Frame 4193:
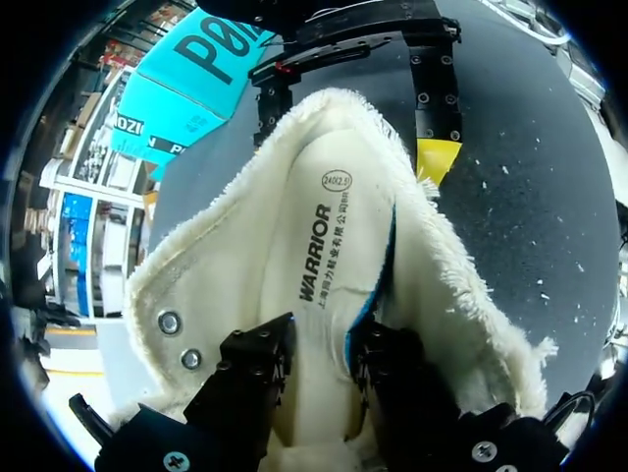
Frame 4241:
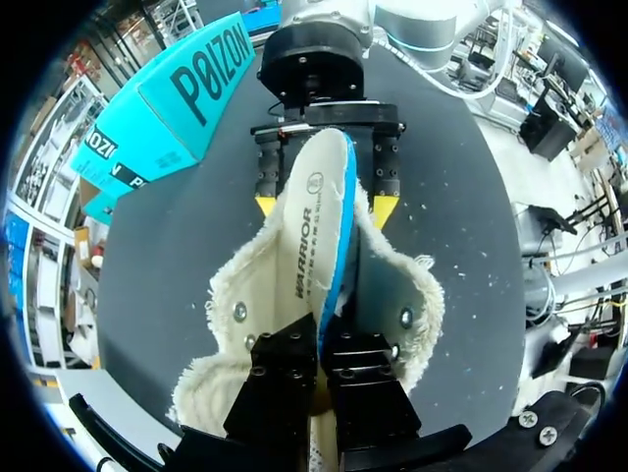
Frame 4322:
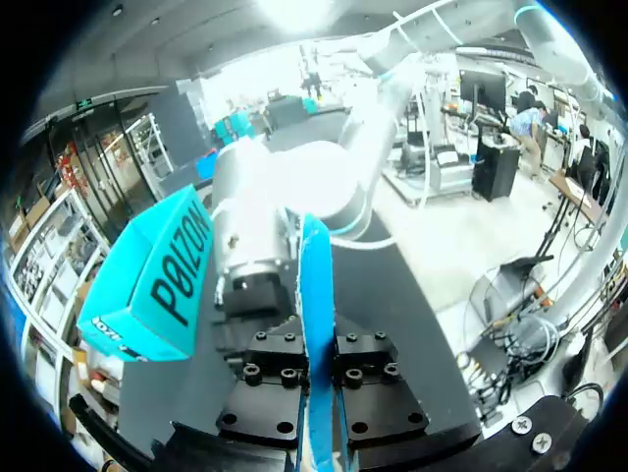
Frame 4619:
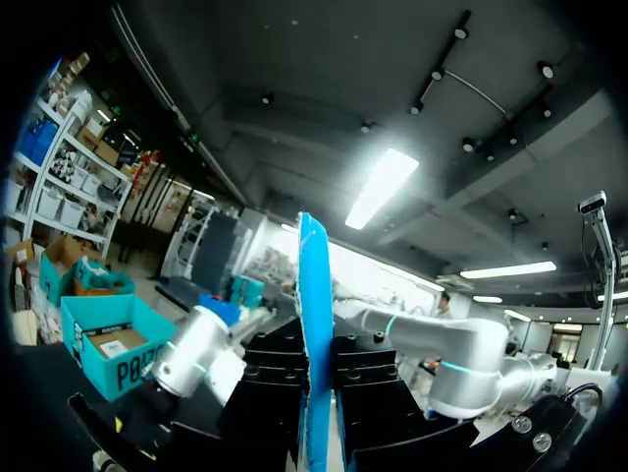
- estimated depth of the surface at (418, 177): 232.4 centimeters
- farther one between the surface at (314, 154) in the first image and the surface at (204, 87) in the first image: the surface at (204, 87) in the first image
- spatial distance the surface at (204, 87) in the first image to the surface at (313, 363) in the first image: 29.3 centimeters
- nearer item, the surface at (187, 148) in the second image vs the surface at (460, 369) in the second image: the surface at (460, 369) in the second image
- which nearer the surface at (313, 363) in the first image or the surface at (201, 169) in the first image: the surface at (313, 363) in the first image
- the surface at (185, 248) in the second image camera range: 20.7 centimeters
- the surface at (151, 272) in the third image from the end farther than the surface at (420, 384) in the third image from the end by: 6.7 centimeters
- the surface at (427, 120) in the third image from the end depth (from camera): 22.1 centimeters
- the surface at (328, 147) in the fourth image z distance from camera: 235.0 centimeters
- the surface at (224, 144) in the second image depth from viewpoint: 24.8 centimeters
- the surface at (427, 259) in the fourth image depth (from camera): 443.0 centimeters
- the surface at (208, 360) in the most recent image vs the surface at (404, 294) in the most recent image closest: the surface at (208, 360) in the most recent image
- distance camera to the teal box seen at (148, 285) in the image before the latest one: 23.5 centimeters
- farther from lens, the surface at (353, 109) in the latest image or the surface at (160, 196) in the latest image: the surface at (160, 196) in the latest image
